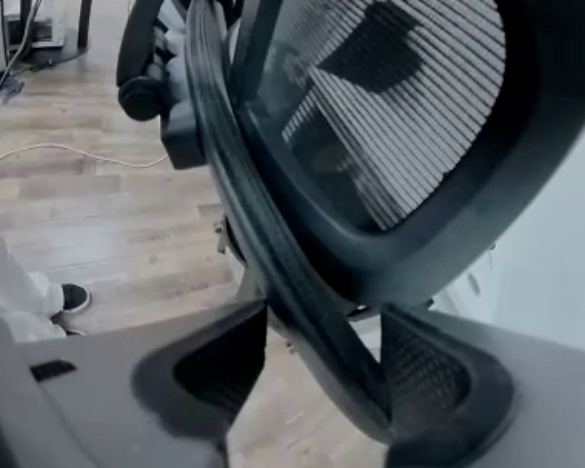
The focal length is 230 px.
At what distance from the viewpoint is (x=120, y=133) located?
0.994 meters

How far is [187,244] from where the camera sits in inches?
38.73

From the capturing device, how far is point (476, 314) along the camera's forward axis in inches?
18.31

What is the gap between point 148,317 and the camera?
2.601ft

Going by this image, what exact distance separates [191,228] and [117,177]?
415 millimetres

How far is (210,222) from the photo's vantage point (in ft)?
3.554

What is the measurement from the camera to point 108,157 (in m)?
0.920

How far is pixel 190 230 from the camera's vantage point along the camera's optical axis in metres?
1.018

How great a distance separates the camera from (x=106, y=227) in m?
0.826

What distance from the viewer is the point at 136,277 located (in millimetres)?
820

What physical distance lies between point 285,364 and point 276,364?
0.153 ft

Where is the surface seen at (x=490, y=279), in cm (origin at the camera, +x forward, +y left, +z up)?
(59.5, -61.7, -17.4)

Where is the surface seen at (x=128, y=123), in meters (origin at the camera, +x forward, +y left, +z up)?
(1.034, 0.900, 0.544)

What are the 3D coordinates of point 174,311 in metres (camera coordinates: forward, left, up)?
(0.847, 0.442, -0.302)
